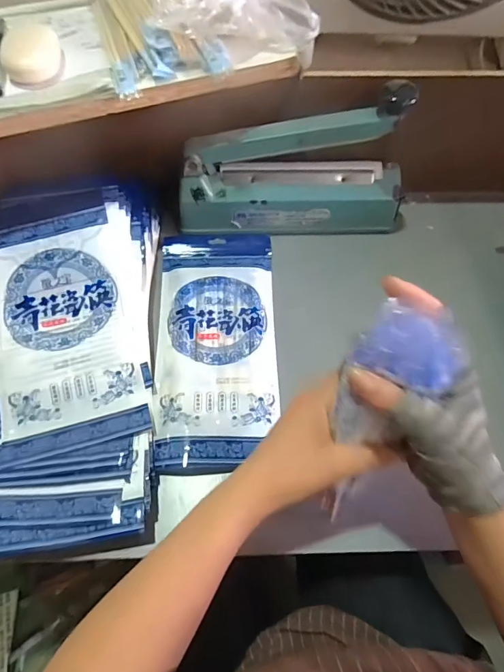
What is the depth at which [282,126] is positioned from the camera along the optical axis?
51.0 centimetres

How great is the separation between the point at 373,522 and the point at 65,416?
1.093 feet

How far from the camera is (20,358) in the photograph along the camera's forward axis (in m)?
0.447

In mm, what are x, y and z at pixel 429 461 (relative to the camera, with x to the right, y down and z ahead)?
(113, 80, 263)

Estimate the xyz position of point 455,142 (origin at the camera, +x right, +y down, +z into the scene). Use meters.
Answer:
(0.329, -0.311, 0.664)

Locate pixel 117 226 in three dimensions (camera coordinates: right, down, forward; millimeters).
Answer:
(-164, -134, 503)

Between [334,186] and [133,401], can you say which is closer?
[133,401]

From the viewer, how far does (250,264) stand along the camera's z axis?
0.560 metres

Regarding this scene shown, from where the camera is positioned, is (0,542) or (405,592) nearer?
(0,542)

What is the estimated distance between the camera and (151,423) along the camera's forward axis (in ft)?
1.415

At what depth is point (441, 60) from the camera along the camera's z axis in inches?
22.29

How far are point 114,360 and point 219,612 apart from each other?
0.329m

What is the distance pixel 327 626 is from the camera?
447mm

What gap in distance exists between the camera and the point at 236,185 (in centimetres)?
54.5

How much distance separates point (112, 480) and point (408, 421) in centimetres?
28.5

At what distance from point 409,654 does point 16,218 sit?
0.587 m

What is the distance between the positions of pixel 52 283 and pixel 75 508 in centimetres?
25.4

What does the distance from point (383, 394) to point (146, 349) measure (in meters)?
0.294

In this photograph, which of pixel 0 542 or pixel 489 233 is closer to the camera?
pixel 0 542

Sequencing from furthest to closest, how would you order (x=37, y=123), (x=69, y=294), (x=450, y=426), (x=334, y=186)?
(x=334, y=186) > (x=69, y=294) > (x=37, y=123) > (x=450, y=426)

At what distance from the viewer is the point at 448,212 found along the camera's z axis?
23.01 inches

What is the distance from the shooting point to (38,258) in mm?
485

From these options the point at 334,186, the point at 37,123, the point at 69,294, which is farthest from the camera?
the point at 334,186
